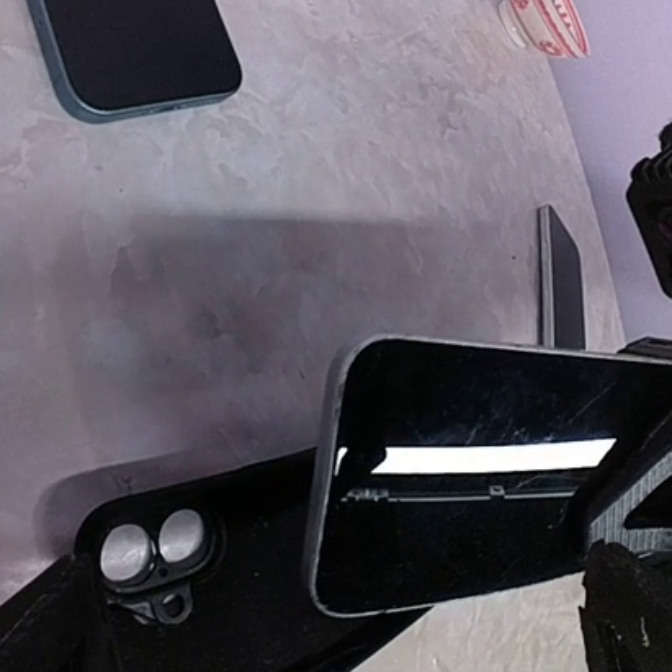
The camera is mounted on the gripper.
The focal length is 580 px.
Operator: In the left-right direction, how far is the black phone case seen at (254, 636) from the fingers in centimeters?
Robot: 2.4 cm to the left
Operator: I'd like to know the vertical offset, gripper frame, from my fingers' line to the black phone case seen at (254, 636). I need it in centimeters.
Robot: 6.7 cm down
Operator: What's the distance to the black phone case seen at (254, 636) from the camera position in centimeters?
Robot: 15.0 cm
